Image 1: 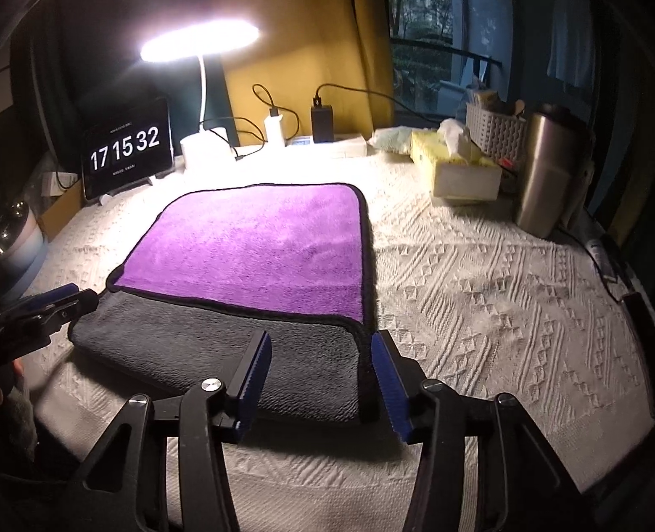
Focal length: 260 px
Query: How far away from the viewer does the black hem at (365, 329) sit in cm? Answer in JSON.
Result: {"value_cm": 17.3}
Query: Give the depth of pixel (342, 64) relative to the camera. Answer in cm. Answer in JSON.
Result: {"value_cm": 34.8}
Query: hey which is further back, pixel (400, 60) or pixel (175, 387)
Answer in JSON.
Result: {"value": "pixel (400, 60)"}
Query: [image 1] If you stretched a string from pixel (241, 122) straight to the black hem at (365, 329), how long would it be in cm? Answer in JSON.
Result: {"value_cm": 49.2}
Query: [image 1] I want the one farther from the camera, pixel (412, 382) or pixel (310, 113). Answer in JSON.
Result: {"value": "pixel (310, 113)"}
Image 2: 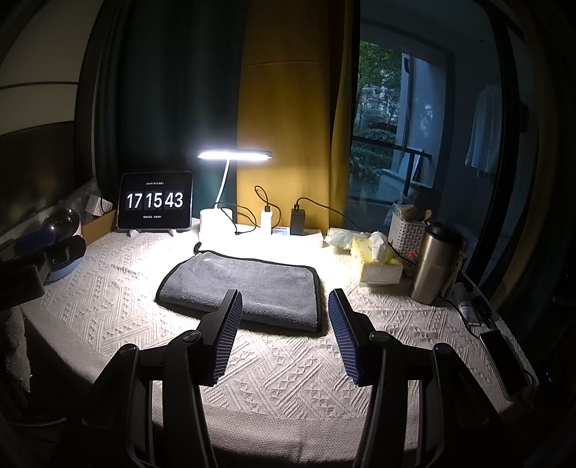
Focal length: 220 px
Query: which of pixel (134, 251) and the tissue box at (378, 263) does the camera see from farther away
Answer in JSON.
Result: {"value": "pixel (134, 251)"}
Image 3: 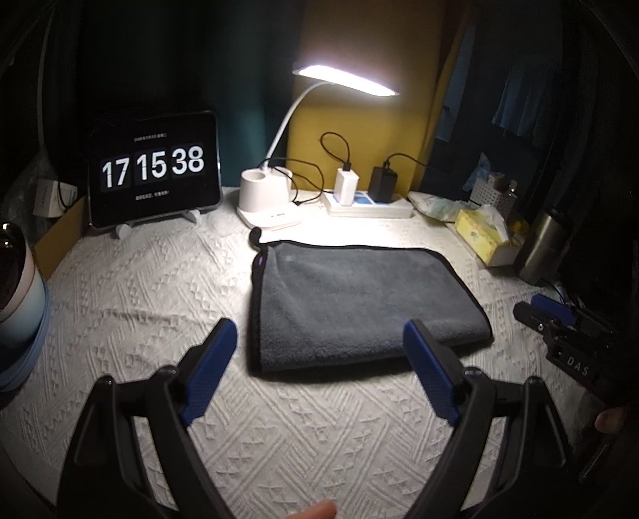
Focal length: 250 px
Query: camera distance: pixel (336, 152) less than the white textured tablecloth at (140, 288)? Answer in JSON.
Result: {"value": false}
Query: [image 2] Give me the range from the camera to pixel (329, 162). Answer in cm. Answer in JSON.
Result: {"value_cm": 55.3}
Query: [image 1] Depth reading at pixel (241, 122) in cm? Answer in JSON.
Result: {"value_cm": 46.0}
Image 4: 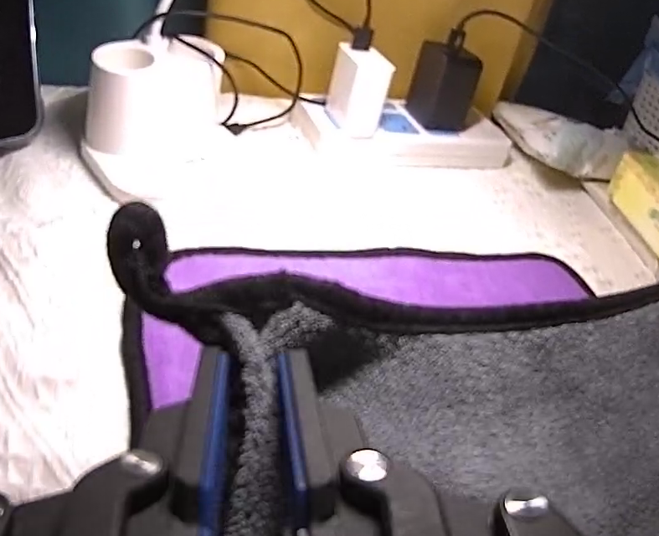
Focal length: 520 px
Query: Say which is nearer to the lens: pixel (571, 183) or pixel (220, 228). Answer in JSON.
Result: {"value": "pixel (220, 228)"}
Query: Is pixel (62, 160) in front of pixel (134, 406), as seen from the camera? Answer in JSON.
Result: {"value": false}
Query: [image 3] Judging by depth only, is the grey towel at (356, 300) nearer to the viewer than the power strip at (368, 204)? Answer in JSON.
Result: {"value": true}
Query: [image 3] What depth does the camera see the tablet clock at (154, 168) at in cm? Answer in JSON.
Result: {"value_cm": 32.4}
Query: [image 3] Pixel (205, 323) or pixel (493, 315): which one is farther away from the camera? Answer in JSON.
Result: {"value": "pixel (493, 315)"}
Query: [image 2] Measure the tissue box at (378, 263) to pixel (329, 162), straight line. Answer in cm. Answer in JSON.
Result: {"value_cm": 29.3}
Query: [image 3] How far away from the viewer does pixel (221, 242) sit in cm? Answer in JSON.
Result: {"value_cm": 33.8}
